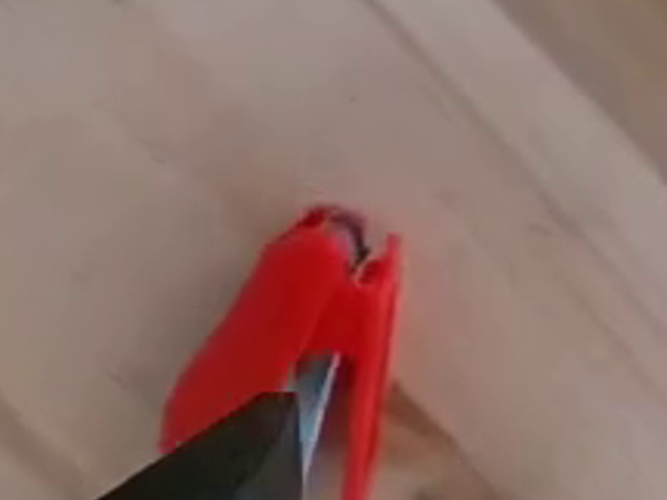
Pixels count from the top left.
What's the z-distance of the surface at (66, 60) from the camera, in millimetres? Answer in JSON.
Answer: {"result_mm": 136}
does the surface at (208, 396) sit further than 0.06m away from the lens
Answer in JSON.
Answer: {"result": true}
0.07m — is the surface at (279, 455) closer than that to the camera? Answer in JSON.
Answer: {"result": false}
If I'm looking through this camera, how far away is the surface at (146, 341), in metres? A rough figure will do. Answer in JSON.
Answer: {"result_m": 0.14}
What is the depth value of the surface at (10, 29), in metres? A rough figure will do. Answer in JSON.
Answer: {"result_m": 0.14}
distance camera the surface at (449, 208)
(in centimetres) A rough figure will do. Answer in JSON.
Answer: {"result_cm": 13}
